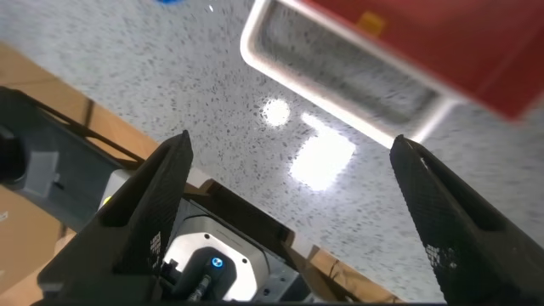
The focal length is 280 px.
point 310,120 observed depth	24.4 cm
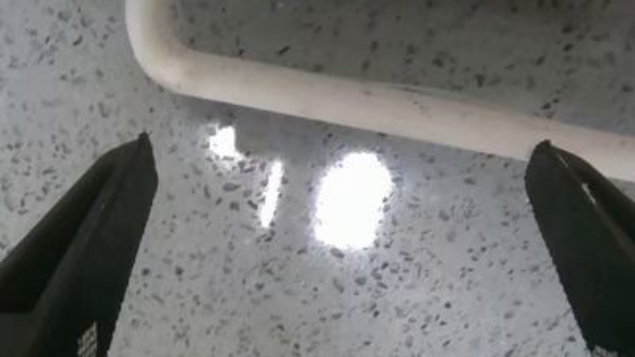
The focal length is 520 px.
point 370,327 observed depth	19.3 cm
